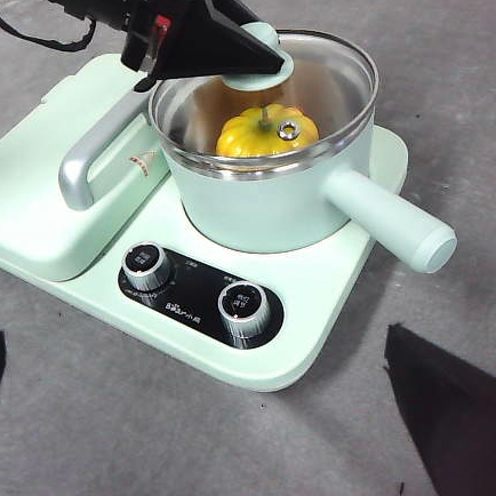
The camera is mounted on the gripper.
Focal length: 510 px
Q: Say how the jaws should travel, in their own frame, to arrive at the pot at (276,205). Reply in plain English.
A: Shift 0.054 m to the right, 0.043 m down and 0.219 m forward.
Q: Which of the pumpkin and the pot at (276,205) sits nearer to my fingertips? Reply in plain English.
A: Closer one's the pot.
